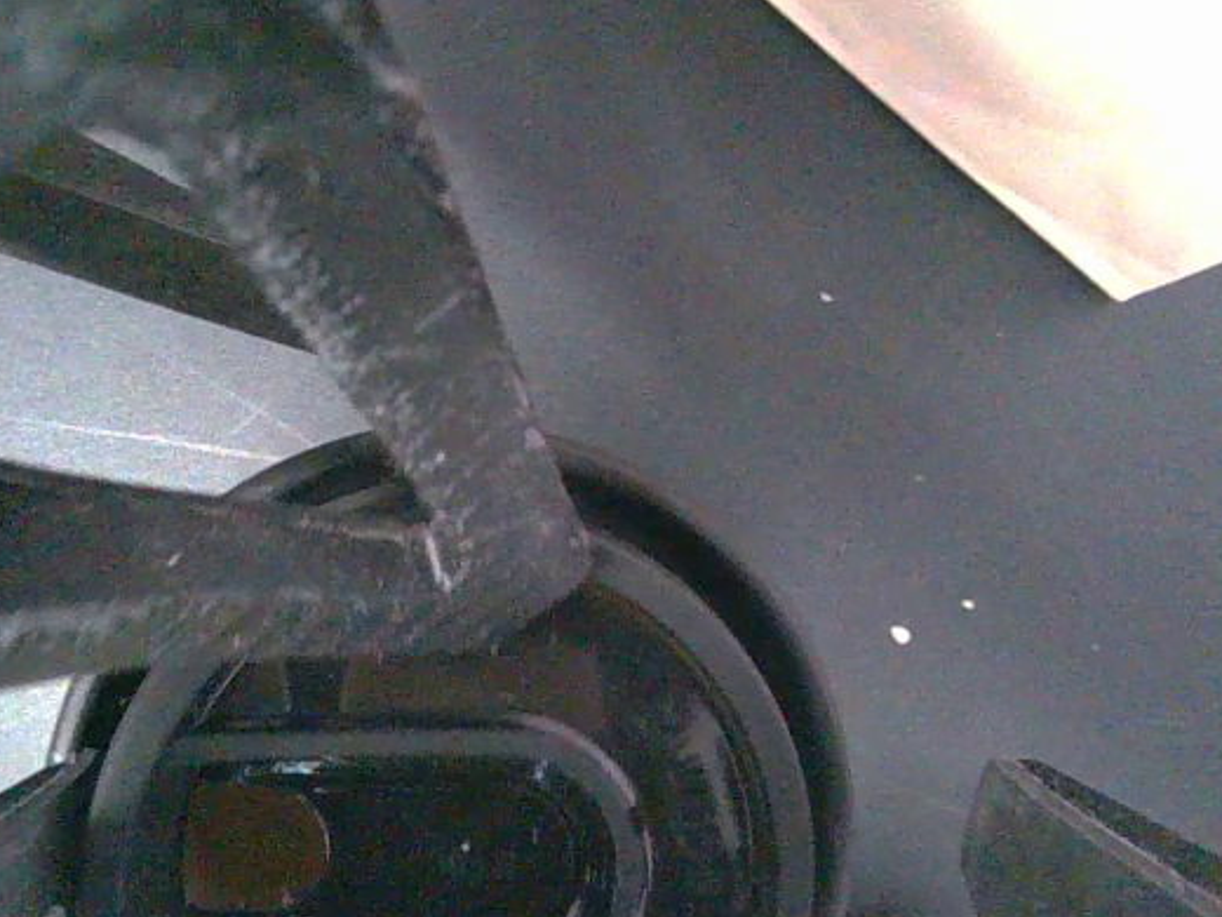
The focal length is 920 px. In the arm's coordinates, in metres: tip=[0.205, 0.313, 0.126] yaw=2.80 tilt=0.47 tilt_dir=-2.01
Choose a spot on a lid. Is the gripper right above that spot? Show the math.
Lid: at (482, 842)
Going straight down, the gripper lands at: (543, 809)
Offset right in the image ~ -0.006 m
Offset up in the image ~ -0.003 m
Image right, in the arm's axes = (cos(yaw), sin(yaw)) = (cos(2.80), sin(2.80)) = (-0.942, 0.335)
Image up, in the arm's axes = (-sin(yaw), cos(yaw)) = (-0.335, -0.942)
Move = offset right * image right + offset up * image up = -0.006 * (-0.942, 0.335) + (-0.003) * (-0.335, -0.942) = (0.007, 0.001) m
Target = tip + move = (0.205, 0.313) + (0.007, 0.001) = (0.212, 0.314) m
Length of the move = sqrt(0.007**2 + 0.001**2) = 0.007 m
Lined up (within 0.02 m)? 0.007 < 0.02, so yes
